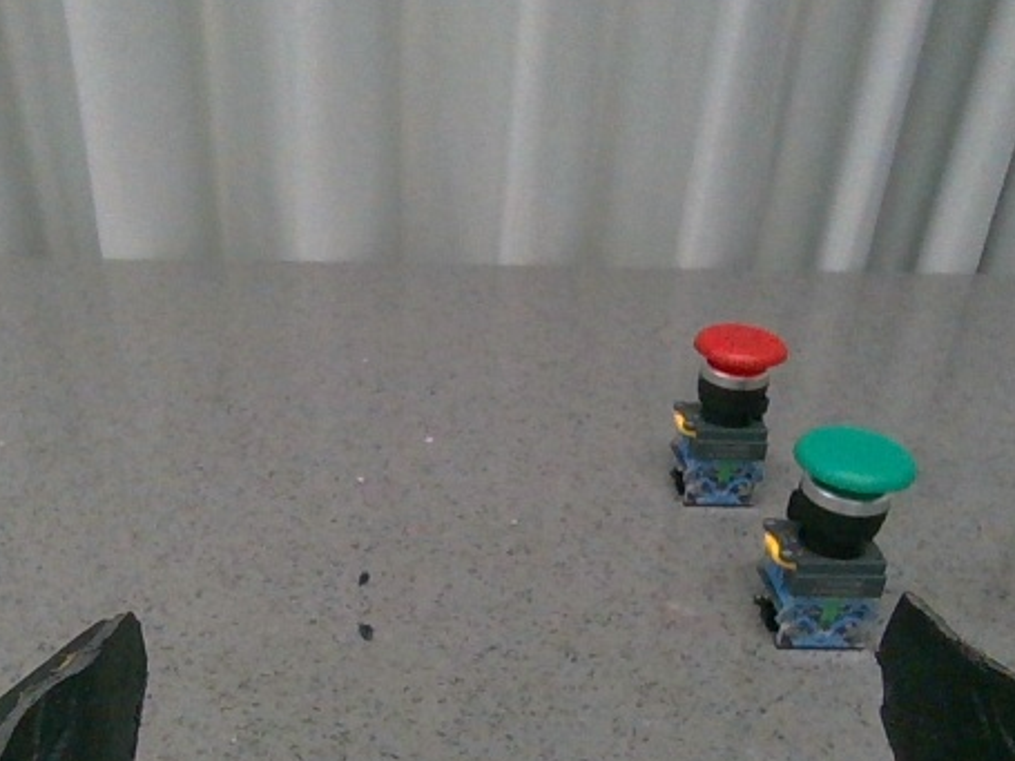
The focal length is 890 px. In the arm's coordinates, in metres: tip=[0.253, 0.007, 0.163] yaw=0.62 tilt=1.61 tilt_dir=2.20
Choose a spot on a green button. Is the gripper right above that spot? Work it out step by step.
Green button: at (848, 536)
Going straight down, the gripper lands: below the picture
Gap right in the picture ≈ 0.137 m
Gap up in the picture ≈ 0.168 m
Picture right, in the arm's axes = (cos(yaw), sin(yaw)) = (cos(0.62), sin(0.62)) = (0.814, 0.581)
Picture up, in the arm's axes = (-sin(yaw), cos(yaw)) = (-0.581, 0.814)
Move = gap right × picture right + gap up × picture up = 0.137 × (0.814, 0.581) + 0.168 × (-0.581, 0.814) = (0.014, 0.216) m
New position = tip + move = (0.253, 0.007) + (0.014, 0.216) = (0.267, 0.223) m
Length of the move = √(0.014² + 0.216²) = 0.216 m
Lined up (within 0.02 m)? 0.216 ≥ 0.02, so no
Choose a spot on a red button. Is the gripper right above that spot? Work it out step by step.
Red button: at (735, 413)
Going straight down, the gripper lands: below the picture
Gap right in the picture ≈ 0.129 m
Gap up in the picture ≈ 0.261 m
Picture right, in the arm's axes = (cos(yaw), sin(yaw)) = (cos(0.62), sin(0.62)) = (0.814, 0.581)
Picture up, in the arm's axes = (-sin(yaw), cos(yaw)) = (-0.581, 0.814)
Move = gap right × picture right + gap up × picture up = 0.129 × (0.814, 0.581) + 0.261 × (-0.581, 0.814) = (-0.047, 0.287) m
New position = tip + move = (0.253, 0.007) + (-0.047, 0.287) = (0.206, 0.294) m
Length of the move = √((-0.047)² + 0.287²) = 0.291 m
Lined up (within 0.02 m)? 0.291 ≥ 0.02, so no
